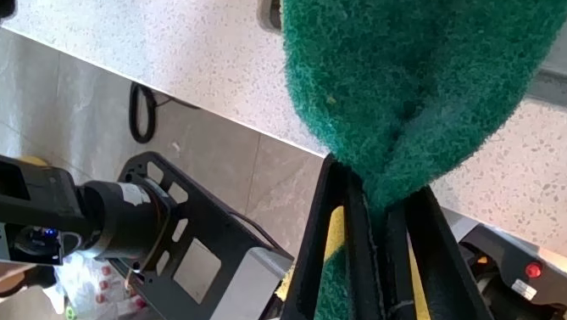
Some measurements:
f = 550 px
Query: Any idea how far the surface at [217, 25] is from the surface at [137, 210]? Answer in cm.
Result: 22.2 cm.
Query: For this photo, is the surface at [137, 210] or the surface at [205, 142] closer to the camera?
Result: The surface at [137, 210].
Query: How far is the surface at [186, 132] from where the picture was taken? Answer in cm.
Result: 198.3 cm.
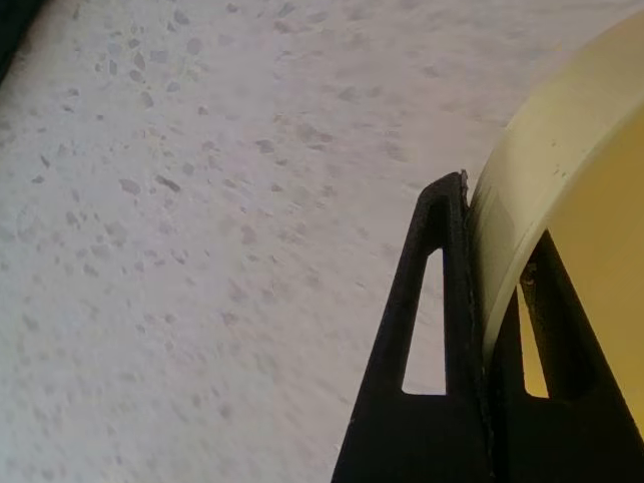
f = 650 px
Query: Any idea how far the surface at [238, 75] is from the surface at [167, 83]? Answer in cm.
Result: 1.8 cm.
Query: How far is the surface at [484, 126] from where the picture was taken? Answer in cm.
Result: 17.5 cm.
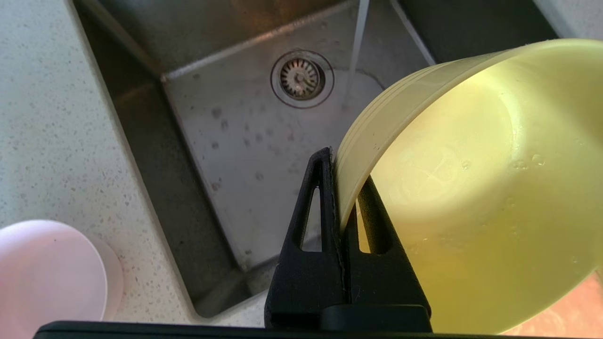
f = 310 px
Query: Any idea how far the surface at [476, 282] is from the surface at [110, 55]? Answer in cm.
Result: 44.4 cm.
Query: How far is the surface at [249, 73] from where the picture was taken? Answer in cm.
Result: 56.3 cm.
